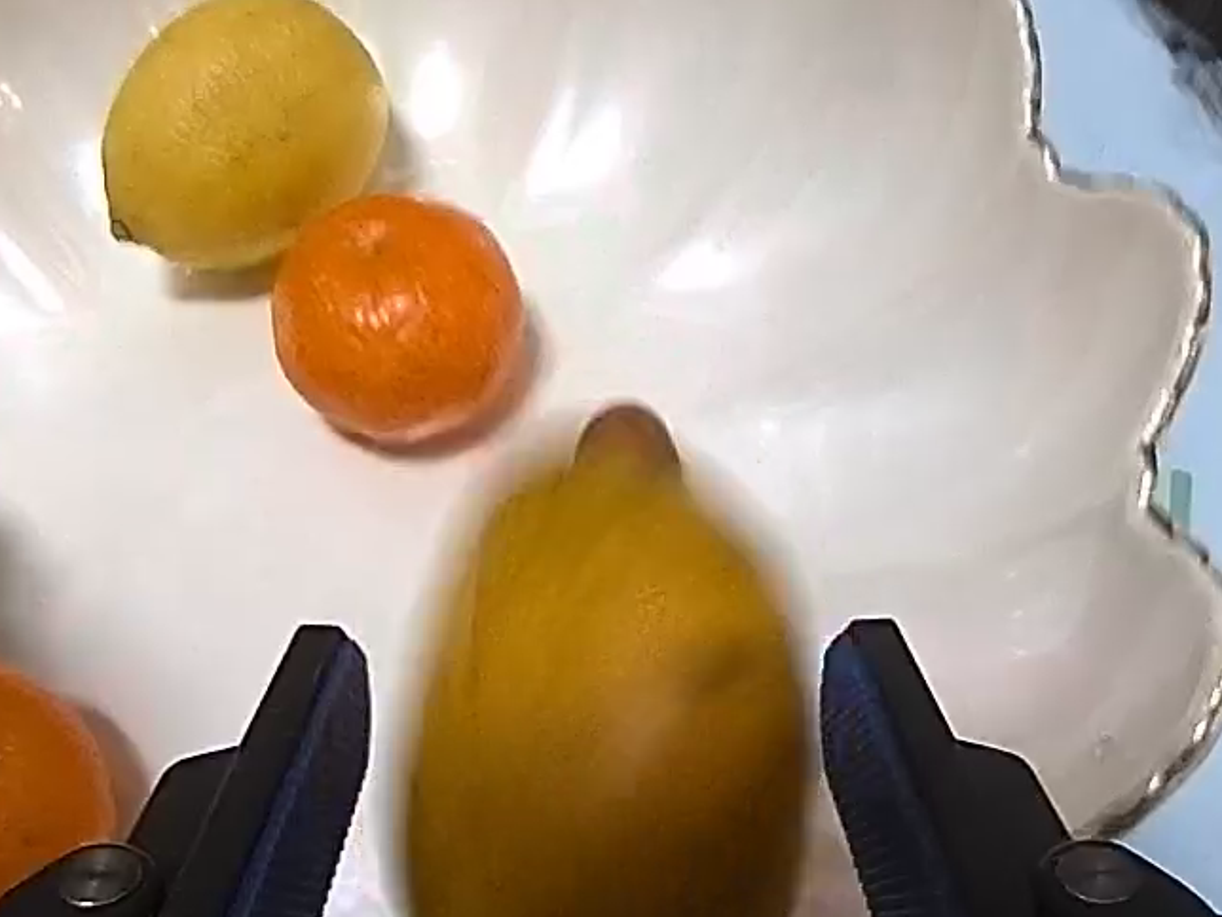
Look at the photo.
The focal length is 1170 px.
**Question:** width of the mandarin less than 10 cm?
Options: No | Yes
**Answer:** Yes

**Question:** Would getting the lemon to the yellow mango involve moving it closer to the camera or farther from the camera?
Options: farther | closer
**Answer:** closer

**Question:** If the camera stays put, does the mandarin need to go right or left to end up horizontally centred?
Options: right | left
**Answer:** right

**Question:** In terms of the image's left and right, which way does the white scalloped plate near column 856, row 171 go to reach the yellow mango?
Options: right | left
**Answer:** left

